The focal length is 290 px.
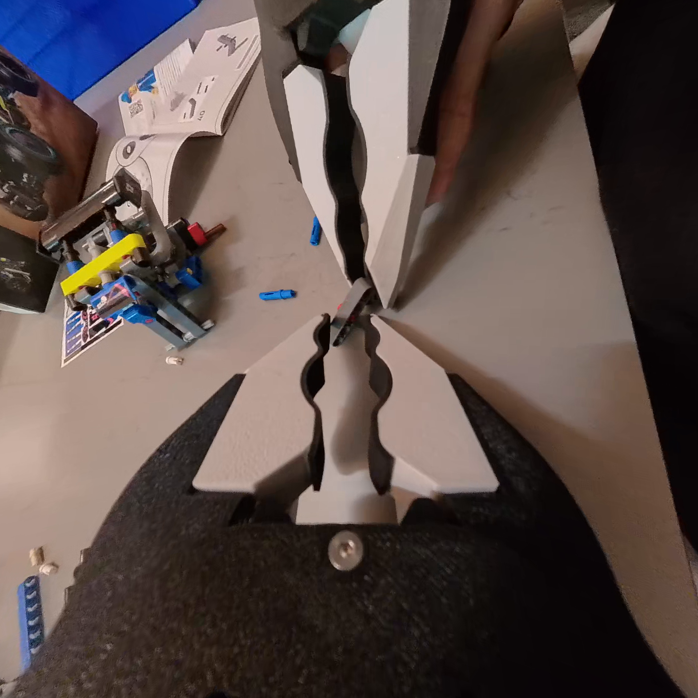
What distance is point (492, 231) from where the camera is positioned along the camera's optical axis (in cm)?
14.2

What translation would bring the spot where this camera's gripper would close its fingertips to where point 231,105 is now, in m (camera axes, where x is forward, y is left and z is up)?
(0.103, 0.103, 0.199)

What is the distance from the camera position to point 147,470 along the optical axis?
6.7 cm

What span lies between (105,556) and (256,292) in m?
0.161

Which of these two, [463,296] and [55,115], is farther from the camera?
[55,115]

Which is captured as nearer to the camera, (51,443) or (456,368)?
(456,368)

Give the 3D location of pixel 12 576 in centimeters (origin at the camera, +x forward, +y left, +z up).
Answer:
(21.9, 25.1, -17.0)

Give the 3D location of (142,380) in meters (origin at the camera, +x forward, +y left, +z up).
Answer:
(0.217, 0.153, -0.023)

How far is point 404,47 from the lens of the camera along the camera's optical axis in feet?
0.290

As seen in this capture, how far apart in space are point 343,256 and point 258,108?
20.5 centimetres

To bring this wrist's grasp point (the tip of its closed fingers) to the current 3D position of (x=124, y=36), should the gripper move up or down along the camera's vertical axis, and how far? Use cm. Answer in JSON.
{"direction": "up", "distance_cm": 37.8}

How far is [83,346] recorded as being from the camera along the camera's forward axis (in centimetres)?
26.1

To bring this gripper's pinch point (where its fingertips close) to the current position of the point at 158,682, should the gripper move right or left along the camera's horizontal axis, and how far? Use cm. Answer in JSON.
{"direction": "left", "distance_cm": 2.4}

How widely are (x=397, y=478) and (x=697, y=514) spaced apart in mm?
112

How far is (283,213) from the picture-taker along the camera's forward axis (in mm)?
203

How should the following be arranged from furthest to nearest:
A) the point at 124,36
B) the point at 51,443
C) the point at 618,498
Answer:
the point at 124,36 → the point at 51,443 → the point at 618,498

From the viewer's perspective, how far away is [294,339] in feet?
0.375

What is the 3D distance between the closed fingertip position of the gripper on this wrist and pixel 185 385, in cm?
12.5

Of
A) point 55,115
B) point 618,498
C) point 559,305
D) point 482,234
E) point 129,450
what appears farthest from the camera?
point 55,115

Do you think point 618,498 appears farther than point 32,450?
No

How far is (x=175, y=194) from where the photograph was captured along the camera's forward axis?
0.859 feet

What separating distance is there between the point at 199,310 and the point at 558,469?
22.5 centimetres

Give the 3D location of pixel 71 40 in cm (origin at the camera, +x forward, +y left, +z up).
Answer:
(36.8, 34.9, 38.8)

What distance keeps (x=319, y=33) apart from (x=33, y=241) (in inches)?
13.96

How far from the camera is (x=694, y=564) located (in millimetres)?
100

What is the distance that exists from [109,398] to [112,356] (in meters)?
0.036

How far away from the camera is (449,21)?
0.080 m
